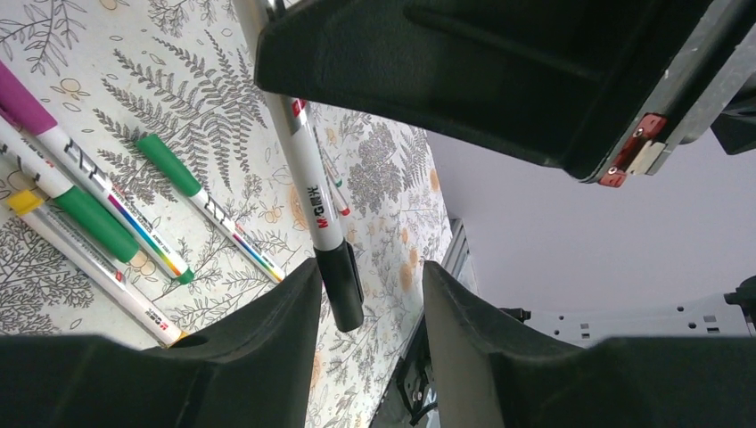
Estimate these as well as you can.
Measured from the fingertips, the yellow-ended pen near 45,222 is 143 mm away.
